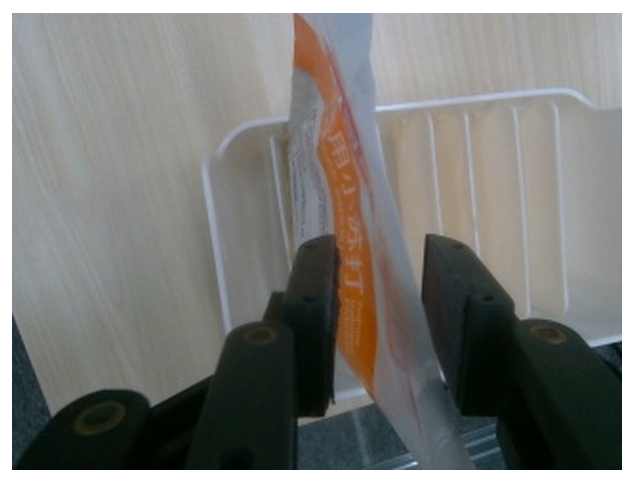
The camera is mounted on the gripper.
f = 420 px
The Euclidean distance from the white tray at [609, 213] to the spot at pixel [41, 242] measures 346 millimetres.
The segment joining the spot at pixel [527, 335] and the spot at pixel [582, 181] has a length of 226 millimetres.
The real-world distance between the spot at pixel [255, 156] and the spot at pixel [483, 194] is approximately 161 millimetres.
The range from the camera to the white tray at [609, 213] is 231 millimetres.
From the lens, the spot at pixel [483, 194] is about 287 millimetres away.
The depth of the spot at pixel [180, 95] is 266 millimetres.
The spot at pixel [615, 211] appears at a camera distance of 227 millimetres.
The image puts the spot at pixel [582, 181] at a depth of 245 millimetres.
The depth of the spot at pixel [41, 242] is 269 millimetres.
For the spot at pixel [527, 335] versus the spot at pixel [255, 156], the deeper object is the spot at pixel [255, 156].
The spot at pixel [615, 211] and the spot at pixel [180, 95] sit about 271 millimetres from each other.
